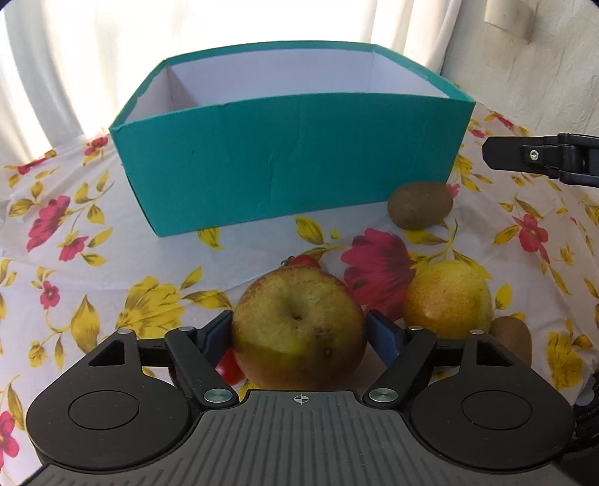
| point (103, 227) range from camera | 229 millimeters. |
| point (320, 366)-to-point (357, 270) depth gap | 92 millimeters. |
| shallower of point (142, 55) and point (339, 173) | Point (339, 173). |
| measured depth of point (507, 176) | 303 millimeters. |
| point (324, 217) distance to camera | 239 millimeters. |
| est. distance point (142, 55) to point (103, 227) | 274 millimeters. |
